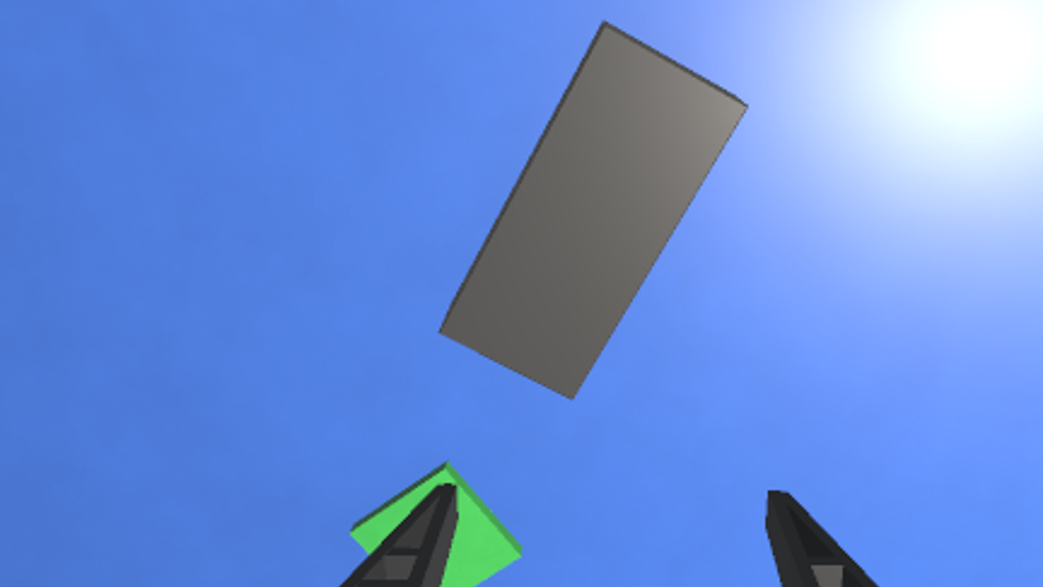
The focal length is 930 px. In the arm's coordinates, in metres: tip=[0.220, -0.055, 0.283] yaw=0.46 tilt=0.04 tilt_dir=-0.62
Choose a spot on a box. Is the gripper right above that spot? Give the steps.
Box: pixel (592, 211)
Going straight down, the gripper lands at: (600, 213)
Gap right in the picture ≈ -0.004 m
Gap up in the picture ≈ 0.001 m
Picture right, in the arm's axes = (cos(yaw), sin(yaw)) = (cos(0.46), sin(0.46)) = (0.896, 0.444)
Picture up, in the arm's axes = (-sin(yaw), cos(yaw)) = (-0.444, 0.896)
Move = gap right × picture right + gap up × picture up = -0.004 × (0.896, 0.444) + 0.001 × (-0.444, 0.896) = (-0.004, -0.001) m
Target = tip + move = (0.220, -0.055) + (-0.004, -0.001) = (0.216, -0.056) m
Length of the move = √((-0.004)² + (-0.001)²) = 0.004 m
Lined up (within 0.02 m)? 0.004 < 0.02, so yes
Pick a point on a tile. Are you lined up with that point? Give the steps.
Tile: pixel (474, 537)
Going straight down, the gripper lands at: (600, 213)
Gap right in the picture ≈ -0.064 m
Gap up in the picture ≈ -0.186 m
Picture right, in the arm's axes = (cos(yaw), sin(yaw)) = (cos(0.46), sin(0.46)) = (0.896, 0.444)
Picture up, in the arm's axes = (-sin(yaw), cos(yaw)) = (-0.444, 0.896)
Move = gap right × picture right + gap up × picture up = -0.064 × (0.896, 0.444) + (-0.186) × (-0.444, 0.896) = (0.025, -0.195) m
Target = tip + move = (0.220, -0.055) + (0.025, -0.195) = (0.245, -0.250) m
Length of the move = √(0.025² + (-0.195)²) = 0.197 m
Lined up (within 0.02 m)? 0.197 ≥ 0.02, so no
